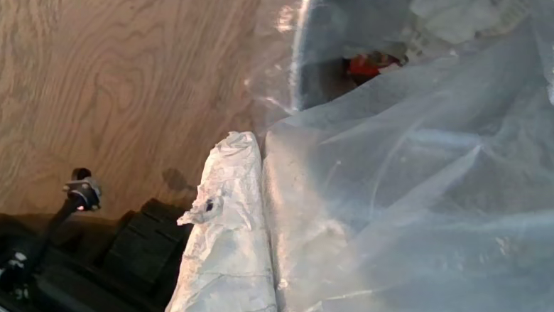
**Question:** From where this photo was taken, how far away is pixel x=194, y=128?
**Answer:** Approximately 49.7 cm.

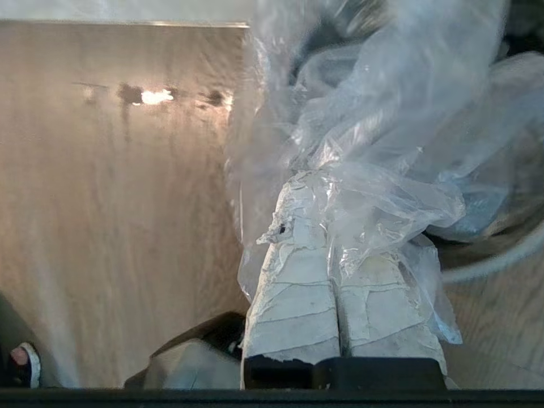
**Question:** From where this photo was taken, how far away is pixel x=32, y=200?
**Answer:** Approximately 113.0 cm.

